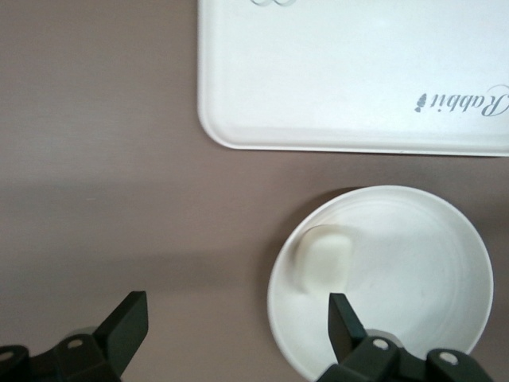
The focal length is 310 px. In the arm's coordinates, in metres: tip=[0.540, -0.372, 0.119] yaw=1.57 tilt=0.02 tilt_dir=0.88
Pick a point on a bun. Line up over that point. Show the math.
Bun: pixel (326, 257)
Where the gripper would land: (243, 247)
Gap right in the picture ≈ 0.076 m
Gap up in the picture ≈ -0.010 m
Picture right, in the arm's axes = (cos(yaw), sin(yaw)) = (cos(1.57), sin(1.57)) = (0.001, 1.000)
Picture up, in the arm's axes = (-sin(yaw), cos(yaw)) = (-1.000, 0.001)
Move = gap right · picture right + gap up · picture up = 0.076 · (0.001, 1.000) + (-0.010) · (-1.000, 0.001) = (0.010, 0.076) m
Target = tip + move = (0.540, -0.372) + (0.010, 0.076) = (0.550, -0.296) m
Distance to move = √(0.010² + 0.076²) = 0.077 m
Lined up before moving (within 0.02 m)? 0.077 ≥ 0.02, so no
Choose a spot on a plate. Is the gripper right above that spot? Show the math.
Plate: pixel (413, 263)
Where the gripper would land: (243, 247)
Gap right in the picture ≈ 0.159 m
Gap up in the picture ≈ -0.019 m
Picture right, in the arm's axes = (cos(yaw), sin(yaw)) = (cos(1.57), sin(1.57)) = (0.001, 1.000)
Picture up, in the arm's axes = (-sin(yaw), cos(yaw)) = (-1.000, 0.001)
Move = gap right · picture right + gap up · picture up = 0.159 · (0.001, 1.000) + (-0.019) · (-1.000, 0.001) = (0.019, 0.159) m
Target = tip + move = (0.540, -0.372) + (0.019, 0.159) = (0.559, -0.213) m
Distance to move = √(0.019² + 0.159²) = 0.160 m
Lined up (within 0.02 m)? 0.160 ≥ 0.02, so no
